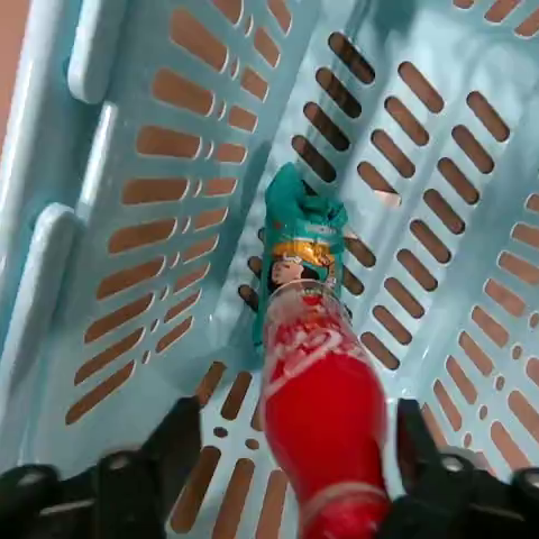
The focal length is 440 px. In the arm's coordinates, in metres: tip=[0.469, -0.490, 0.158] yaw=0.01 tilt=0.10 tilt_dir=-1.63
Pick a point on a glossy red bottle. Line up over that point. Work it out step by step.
Glossy red bottle: at (321, 427)
Where the gripper would land: (300, 416)
Gap right in the image ≈ 0.009 m
Gap up in the image ≈ 0.012 m, ignoring height (the point only appears below the landing spot because of the viewpoint)
Image right, in the arm's axes = (cos(yaw), sin(yaw)) = (cos(0.01), sin(0.01)) = (1.000, 0.010)
Image up, in the arm's axes = (-sin(yaw), cos(yaw)) = (-0.010, 1.000)
Move = gap right * image right + gap up * image up = 0.009 * (1.000, 0.010) + 0.012 * (-0.010, 1.000) = (0.009, 0.012) m
Target = tip + move = (0.469, -0.490) + (0.009, 0.012) = (0.478, -0.478) m
Length of the move = sqrt(0.009^2 + 0.012^2) = 0.015 m
Lined up to begin with (within 0.02 m)? 0.015 < 0.02, so yes
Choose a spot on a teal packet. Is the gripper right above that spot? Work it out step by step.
Teal packet: at (300, 226)
Where the gripper would land: (300, 416)
Gap right in the image ≈ -0.006 m
Gap up in the image ≈ 0.056 m
Image right, in the arm's axes = (cos(yaw), sin(yaw)) = (cos(0.01), sin(0.01)) = (1.000, 0.010)
Image up, in the arm's axes = (-sin(yaw), cos(yaw)) = (-0.010, 1.000)
Move = gap right * image right + gap up * image up = -0.006 * (1.000, 0.010) + 0.056 * (-0.010, 1.000) = (-0.007, 0.056) m
Target = tip + move = (0.469, -0.490) + (-0.007, 0.056) = (0.462, -0.434) m
Length of the move = sqrt((-0.007)^2 + 0.056^2) = 0.056 m
Lined up (within 0.02 m)? 0.056 >= 0.02, so no
